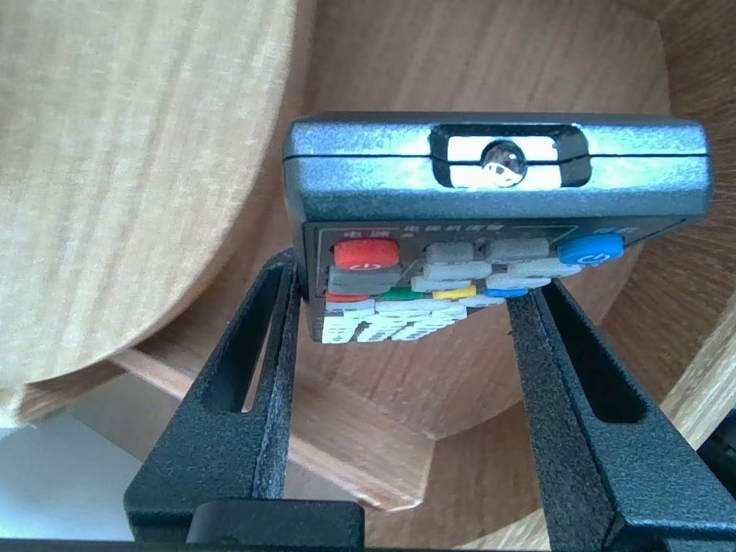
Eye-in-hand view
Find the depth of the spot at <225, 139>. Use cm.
It's about 19.7 centimeters away.

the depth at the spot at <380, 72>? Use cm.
27.0 centimeters from the camera.

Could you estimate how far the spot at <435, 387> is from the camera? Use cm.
29.5 centimeters, roughly.

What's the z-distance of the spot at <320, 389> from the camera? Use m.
Roughly 0.294 meters.

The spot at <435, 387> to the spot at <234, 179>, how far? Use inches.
roughly 6.7 inches

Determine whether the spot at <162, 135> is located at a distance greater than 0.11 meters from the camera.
yep

